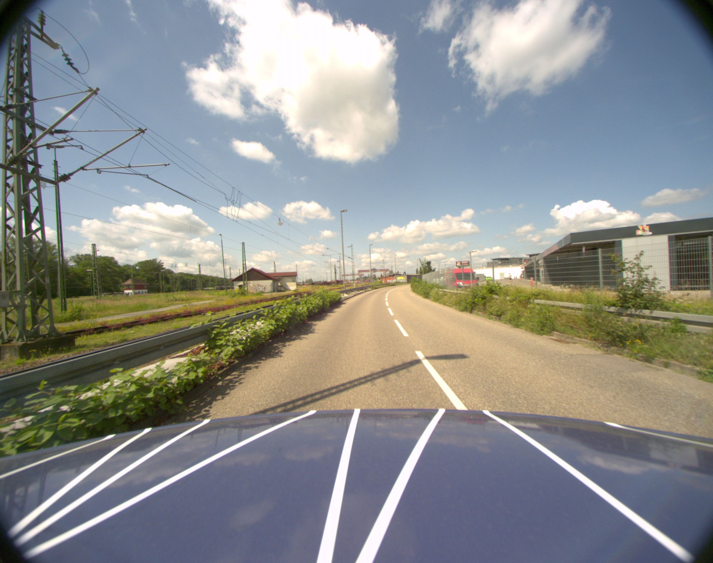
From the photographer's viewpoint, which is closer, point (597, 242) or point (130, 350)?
point (130, 350)

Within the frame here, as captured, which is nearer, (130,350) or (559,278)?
(130,350)

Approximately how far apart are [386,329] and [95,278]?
71.8 m

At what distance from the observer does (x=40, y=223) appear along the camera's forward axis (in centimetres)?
791

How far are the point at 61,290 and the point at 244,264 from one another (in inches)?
1641

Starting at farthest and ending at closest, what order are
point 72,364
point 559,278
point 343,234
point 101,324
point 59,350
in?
1. point 343,234
2. point 101,324
3. point 559,278
4. point 59,350
5. point 72,364

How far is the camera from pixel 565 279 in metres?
10.7

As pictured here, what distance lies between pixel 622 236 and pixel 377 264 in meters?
55.9

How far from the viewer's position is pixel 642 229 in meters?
13.9

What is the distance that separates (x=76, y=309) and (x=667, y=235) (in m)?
38.6

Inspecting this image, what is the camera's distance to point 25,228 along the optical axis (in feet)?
25.9

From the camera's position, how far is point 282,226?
20.0m

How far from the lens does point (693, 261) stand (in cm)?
750

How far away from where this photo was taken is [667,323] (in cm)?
444

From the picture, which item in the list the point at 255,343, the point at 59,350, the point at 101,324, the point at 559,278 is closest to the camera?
the point at 255,343

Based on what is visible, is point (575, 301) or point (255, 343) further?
point (575, 301)

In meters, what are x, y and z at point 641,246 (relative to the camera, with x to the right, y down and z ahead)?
(15.84, -2.10, 13.97)

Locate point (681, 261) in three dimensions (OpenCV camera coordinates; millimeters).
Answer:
(9942, -690, 7697)

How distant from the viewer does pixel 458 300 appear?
13.4 m

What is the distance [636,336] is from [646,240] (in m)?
14.4

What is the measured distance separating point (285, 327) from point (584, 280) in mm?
11722

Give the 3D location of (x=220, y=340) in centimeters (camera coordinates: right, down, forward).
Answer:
(-261, 106, 475)

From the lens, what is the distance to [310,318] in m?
9.94
